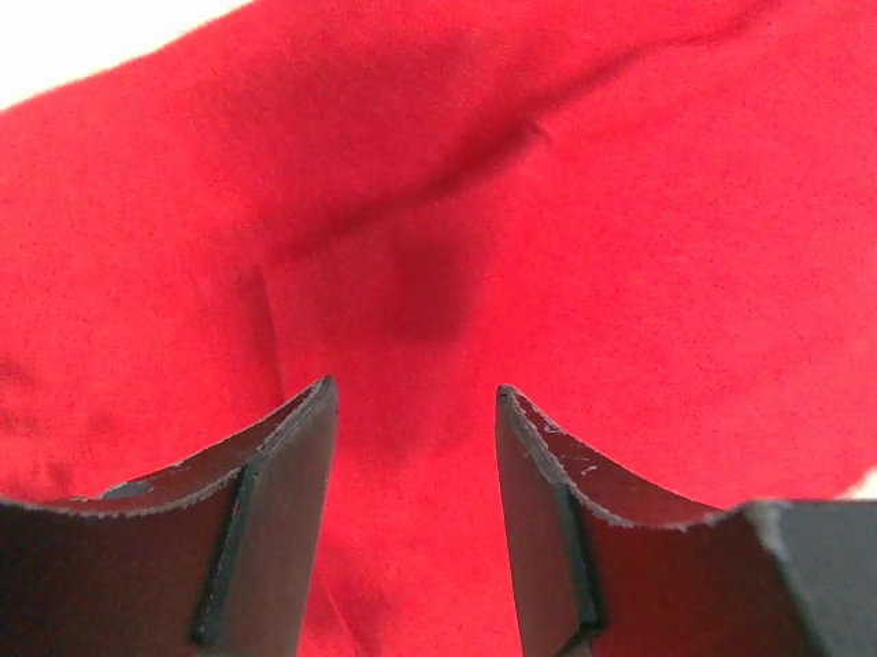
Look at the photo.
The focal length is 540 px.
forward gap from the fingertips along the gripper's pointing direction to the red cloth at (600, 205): 102 millimetres.
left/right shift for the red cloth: Right 73 millimetres.
